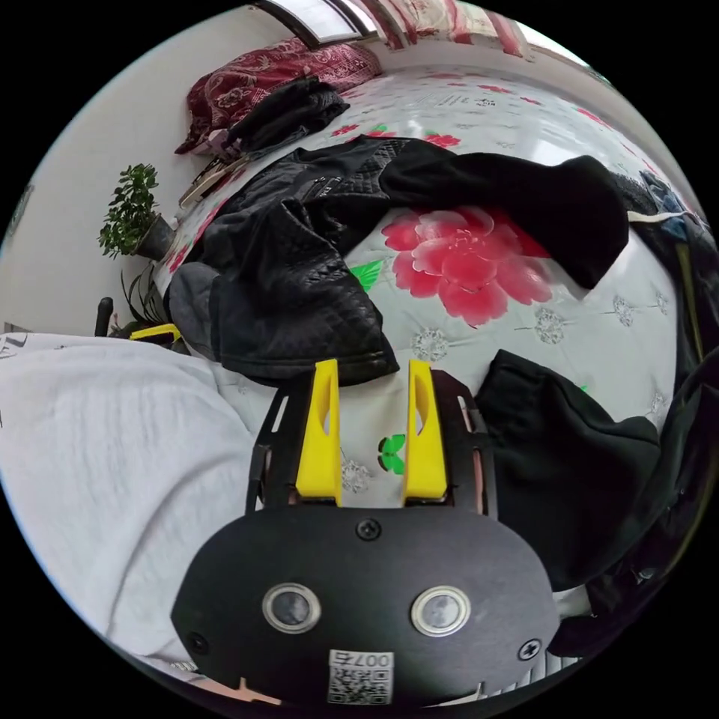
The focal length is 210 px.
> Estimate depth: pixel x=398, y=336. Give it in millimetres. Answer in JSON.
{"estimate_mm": 210}
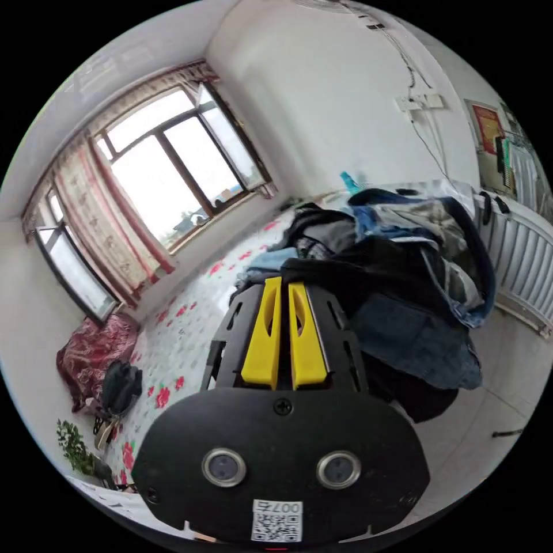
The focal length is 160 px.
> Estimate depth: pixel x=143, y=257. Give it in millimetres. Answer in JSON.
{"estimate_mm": 1544}
